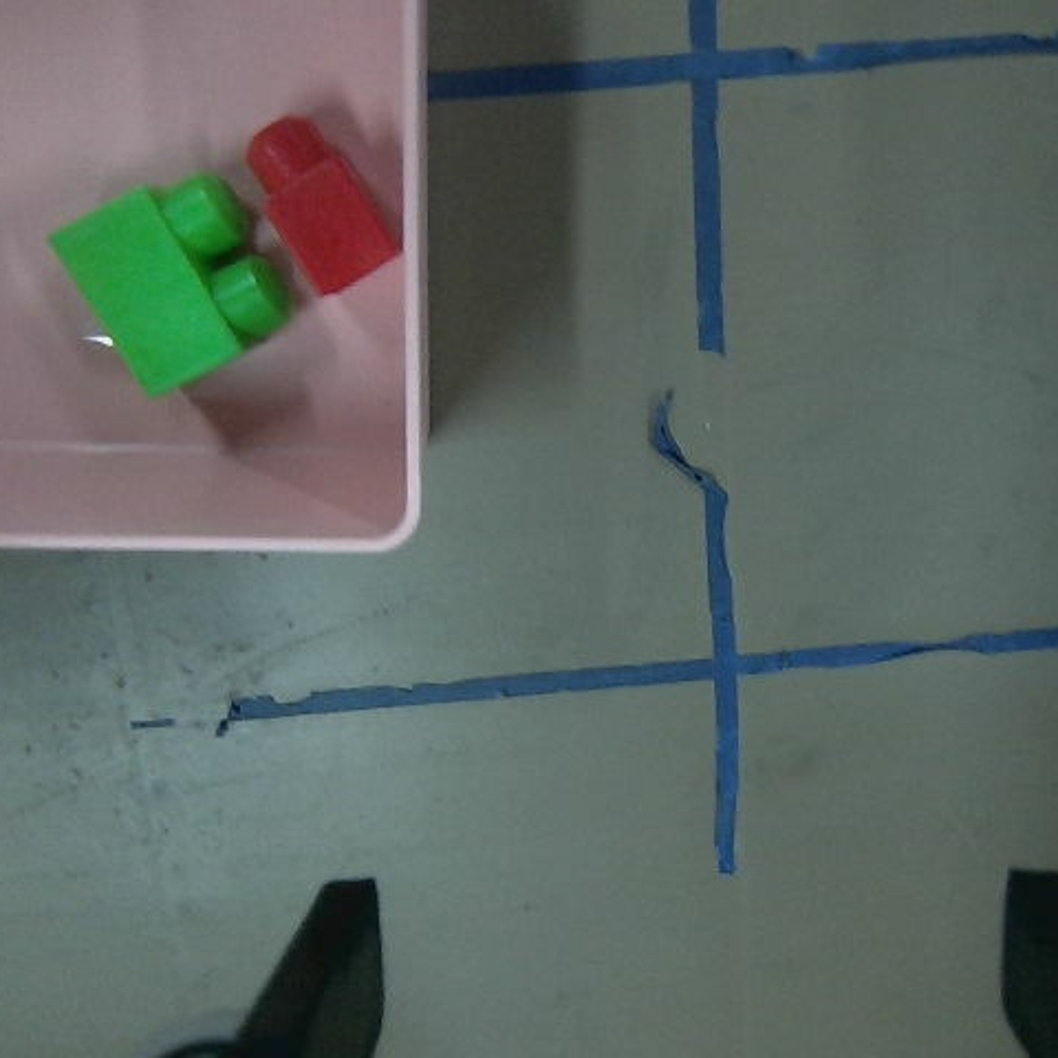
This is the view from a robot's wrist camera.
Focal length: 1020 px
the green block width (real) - 5.5 cm
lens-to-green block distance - 34.9 cm
